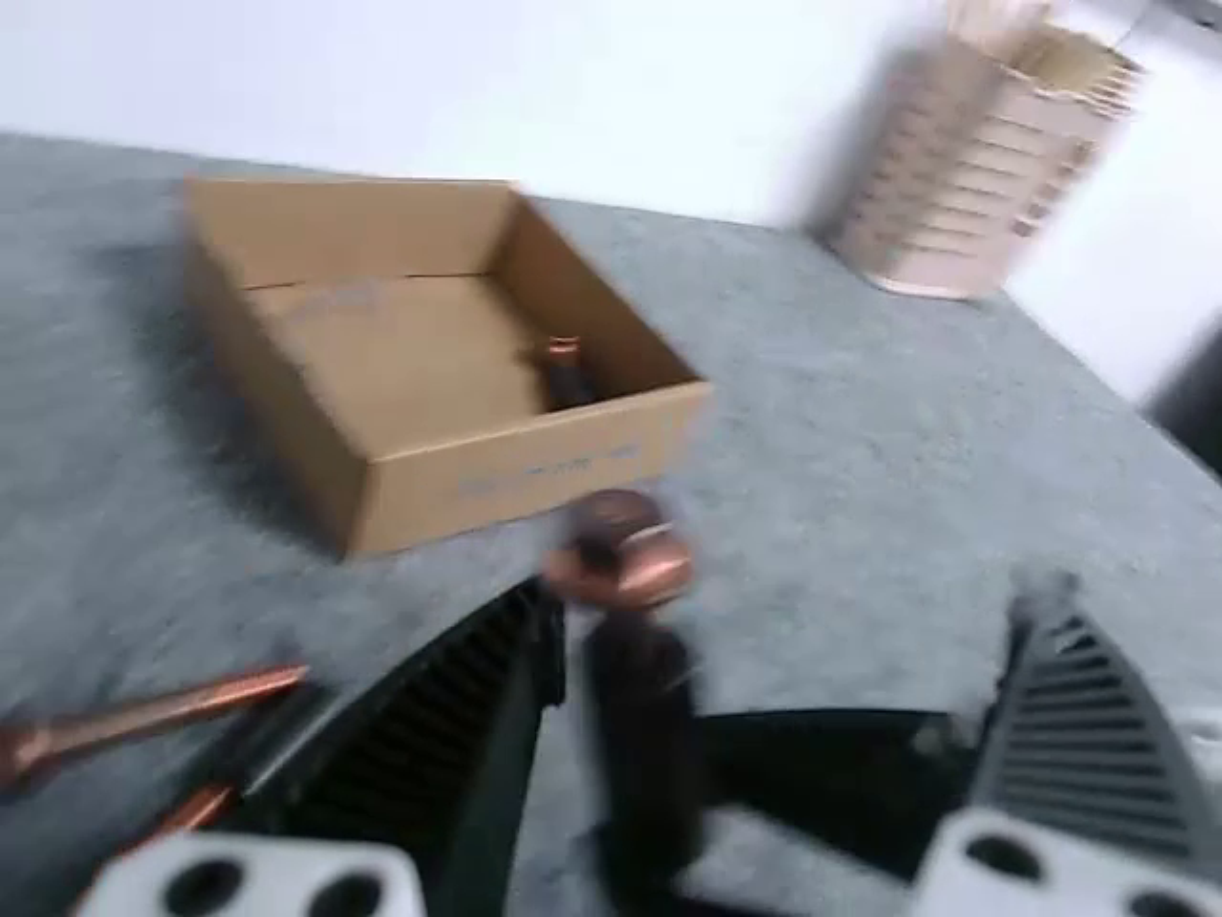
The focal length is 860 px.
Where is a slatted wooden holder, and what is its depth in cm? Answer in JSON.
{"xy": [982, 153], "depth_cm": 58.0}
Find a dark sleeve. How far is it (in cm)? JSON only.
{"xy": [642, 734], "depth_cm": 12.4}
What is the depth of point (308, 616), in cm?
25.1
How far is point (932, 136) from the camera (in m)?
0.602
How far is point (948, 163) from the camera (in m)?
0.589
